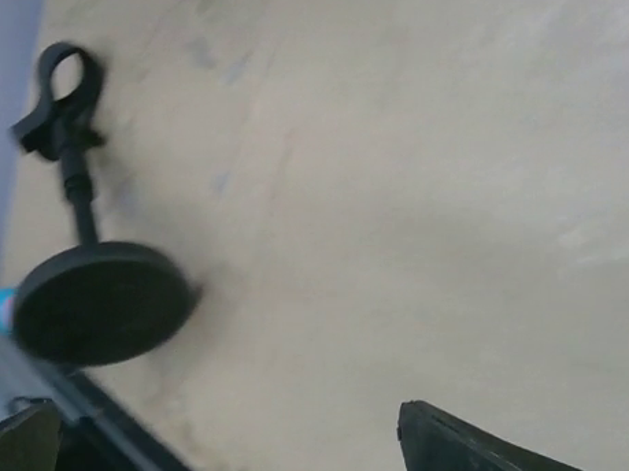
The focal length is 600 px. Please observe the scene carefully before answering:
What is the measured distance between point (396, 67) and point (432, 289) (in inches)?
4.25

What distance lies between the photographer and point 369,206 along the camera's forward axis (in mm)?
299

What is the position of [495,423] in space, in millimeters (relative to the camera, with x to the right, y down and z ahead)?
(72, 76, 246)

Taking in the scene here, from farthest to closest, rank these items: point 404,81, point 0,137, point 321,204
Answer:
1. point 0,137
2. point 321,204
3. point 404,81

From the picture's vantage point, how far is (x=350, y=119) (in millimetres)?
313

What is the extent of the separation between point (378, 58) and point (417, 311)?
0.13 meters

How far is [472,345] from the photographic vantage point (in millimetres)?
257

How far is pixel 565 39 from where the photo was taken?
246mm

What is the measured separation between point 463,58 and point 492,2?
0.02 meters

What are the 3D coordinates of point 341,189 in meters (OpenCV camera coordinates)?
(0.013, -0.023, 0.312)

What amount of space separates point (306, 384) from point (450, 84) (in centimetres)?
16.3

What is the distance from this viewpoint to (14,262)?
1.969 ft

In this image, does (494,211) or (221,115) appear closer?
(494,211)

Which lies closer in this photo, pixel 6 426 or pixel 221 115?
pixel 6 426

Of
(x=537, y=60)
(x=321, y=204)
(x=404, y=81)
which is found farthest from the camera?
(x=321, y=204)

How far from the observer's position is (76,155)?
17.02 inches

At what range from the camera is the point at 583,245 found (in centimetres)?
23.3

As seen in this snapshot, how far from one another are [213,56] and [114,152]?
13.2 cm

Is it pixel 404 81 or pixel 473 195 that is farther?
pixel 404 81

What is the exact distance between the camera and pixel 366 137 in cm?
30.4

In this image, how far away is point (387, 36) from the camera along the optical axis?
302 mm

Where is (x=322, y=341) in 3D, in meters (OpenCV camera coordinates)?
(0.004, 0.055, 0.310)
